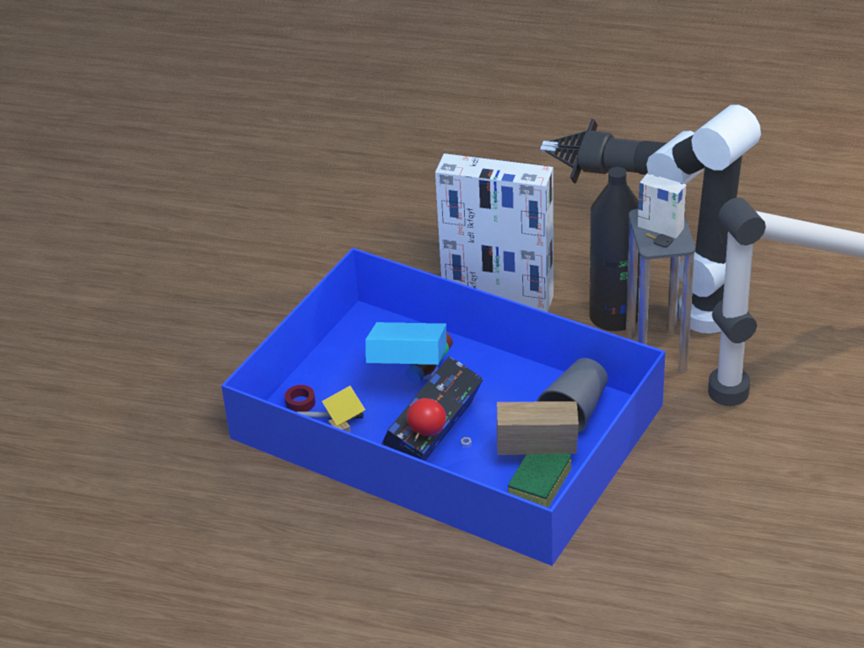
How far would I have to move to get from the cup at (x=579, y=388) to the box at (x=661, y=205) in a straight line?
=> 1.1ft
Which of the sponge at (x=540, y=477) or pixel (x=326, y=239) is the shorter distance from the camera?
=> the sponge at (x=540, y=477)
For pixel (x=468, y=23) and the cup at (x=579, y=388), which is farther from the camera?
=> pixel (x=468, y=23)
